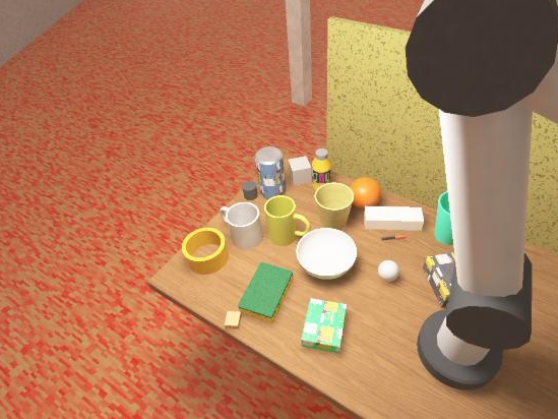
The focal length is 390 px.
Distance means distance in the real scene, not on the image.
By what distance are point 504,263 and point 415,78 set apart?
0.861ft

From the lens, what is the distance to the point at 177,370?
1.326m

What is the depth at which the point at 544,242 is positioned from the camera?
1135 millimetres

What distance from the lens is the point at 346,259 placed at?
832 millimetres

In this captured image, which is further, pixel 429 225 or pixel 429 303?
pixel 429 225

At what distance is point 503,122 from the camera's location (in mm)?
338

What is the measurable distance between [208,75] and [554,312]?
254.2 centimetres

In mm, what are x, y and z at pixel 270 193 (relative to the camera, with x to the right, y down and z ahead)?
(-19, -38, 973)

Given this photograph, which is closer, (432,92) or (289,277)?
(432,92)

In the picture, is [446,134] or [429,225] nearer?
[446,134]

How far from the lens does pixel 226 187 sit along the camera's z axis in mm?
1950

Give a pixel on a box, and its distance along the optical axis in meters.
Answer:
(323, 325), 0.713 meters

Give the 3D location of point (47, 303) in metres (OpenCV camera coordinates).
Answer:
(-0.905, 0.369, 1.563)

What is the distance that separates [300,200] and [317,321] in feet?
1.150

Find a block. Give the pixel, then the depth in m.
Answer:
(300,170), 0.994 m

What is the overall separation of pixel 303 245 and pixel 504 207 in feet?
1.608

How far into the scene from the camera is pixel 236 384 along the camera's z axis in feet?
4.180

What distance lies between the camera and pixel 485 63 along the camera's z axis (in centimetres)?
29.3

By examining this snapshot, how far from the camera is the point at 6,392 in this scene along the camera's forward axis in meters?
1.329

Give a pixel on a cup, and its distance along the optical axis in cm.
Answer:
(333, 199), 92.2 cm
